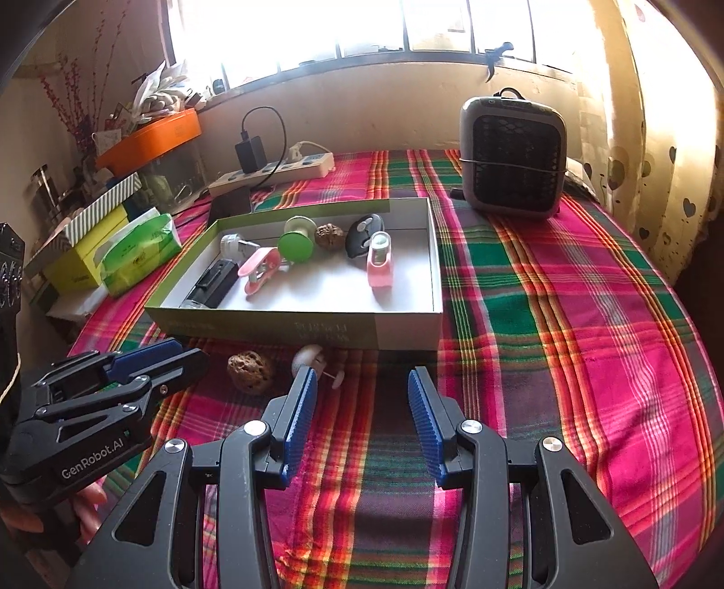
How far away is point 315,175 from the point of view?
16.77 inches

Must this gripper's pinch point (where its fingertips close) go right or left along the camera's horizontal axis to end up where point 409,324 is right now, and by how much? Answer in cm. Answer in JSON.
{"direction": "right", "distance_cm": 2.6}

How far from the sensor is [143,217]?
27.7 centimetres

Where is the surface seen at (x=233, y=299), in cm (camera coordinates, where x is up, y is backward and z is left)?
(0.4, -23.1, 11.4)

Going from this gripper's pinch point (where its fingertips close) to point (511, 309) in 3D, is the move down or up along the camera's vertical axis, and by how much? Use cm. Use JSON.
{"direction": "up", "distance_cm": 3.2}

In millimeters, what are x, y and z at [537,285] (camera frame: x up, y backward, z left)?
(15, -192, -143)

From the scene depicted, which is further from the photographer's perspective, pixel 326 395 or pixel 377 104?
pixel 377 104

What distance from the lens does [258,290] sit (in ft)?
0.77

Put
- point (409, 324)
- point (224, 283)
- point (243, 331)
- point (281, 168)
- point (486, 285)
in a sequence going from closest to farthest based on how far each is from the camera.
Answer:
point (409, 324) → point (243, 331) → point (486, 285) → point (224, 283) → point (281, 168)

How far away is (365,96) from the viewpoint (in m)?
0.46

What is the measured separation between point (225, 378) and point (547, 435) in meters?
0.21

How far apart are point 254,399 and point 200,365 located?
4.3cm

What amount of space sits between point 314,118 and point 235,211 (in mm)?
309

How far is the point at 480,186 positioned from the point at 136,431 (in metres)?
0.33

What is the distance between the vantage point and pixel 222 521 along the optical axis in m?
0.04

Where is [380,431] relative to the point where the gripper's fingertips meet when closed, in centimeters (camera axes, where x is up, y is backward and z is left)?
(-3.2, -0.9, -1.0)

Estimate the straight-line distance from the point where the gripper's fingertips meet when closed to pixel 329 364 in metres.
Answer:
0.05

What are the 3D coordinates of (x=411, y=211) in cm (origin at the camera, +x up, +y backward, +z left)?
(8.8, -25.3, -4.8)

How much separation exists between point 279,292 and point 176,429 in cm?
13.9

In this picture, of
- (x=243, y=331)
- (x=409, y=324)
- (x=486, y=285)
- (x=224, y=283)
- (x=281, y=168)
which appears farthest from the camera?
(x=281, y=168)

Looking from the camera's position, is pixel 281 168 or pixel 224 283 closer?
pixel 224 283

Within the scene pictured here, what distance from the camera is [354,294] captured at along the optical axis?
0.21 metres

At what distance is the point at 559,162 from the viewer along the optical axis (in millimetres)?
200

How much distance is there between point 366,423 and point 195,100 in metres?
0.72

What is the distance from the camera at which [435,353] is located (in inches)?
6.54

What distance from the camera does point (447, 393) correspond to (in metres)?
0.15

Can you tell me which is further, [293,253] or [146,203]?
[146,203]
